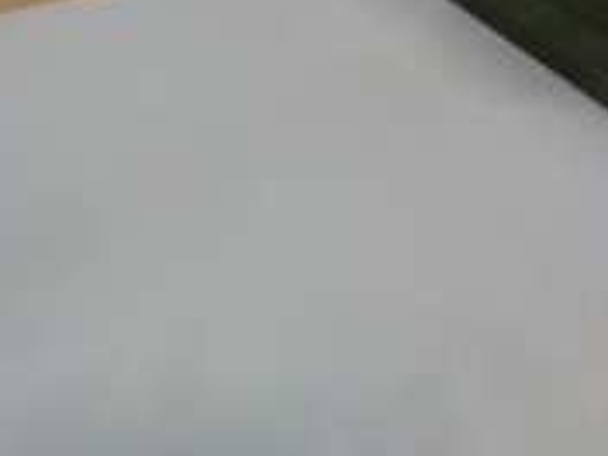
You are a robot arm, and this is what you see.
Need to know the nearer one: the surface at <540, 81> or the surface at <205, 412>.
The surface at <205, 412> is nearer the lens.

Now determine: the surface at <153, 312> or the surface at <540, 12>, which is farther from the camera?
The surface at <540, 12>, by depth.

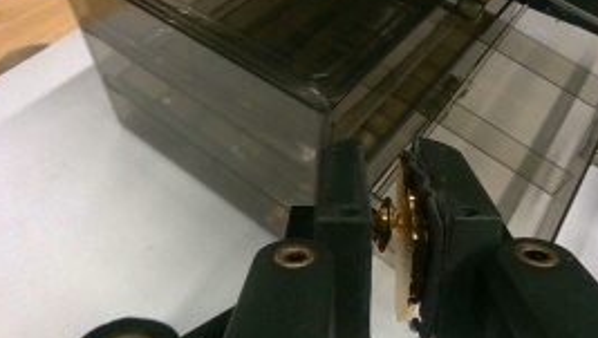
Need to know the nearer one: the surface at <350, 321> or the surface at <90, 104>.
The surface at <350, 321> is nearer the lens.

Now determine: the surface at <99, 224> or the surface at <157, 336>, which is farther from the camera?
The surface at <99, 224>, by depth.

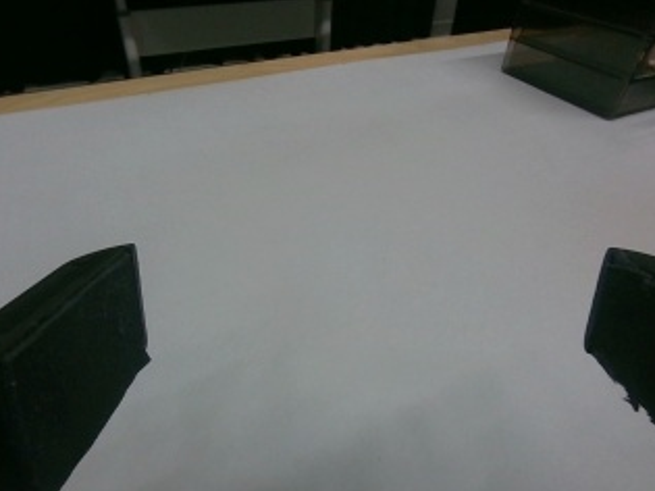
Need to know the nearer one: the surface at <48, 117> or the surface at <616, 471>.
The surface at <616, 471> is nearer the lens.

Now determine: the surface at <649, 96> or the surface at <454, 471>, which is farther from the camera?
The surface at <649, 96>, by depth.

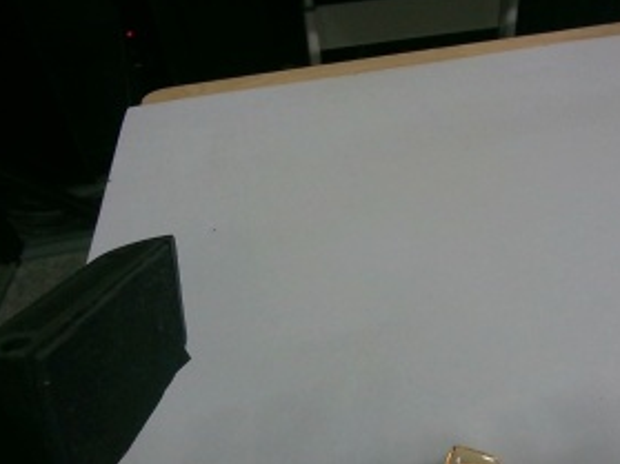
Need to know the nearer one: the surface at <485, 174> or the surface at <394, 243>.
The surface at <394, 243> is nearer the lens.

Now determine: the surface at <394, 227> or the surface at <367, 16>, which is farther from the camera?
The surface at <367, 16>, by depth.

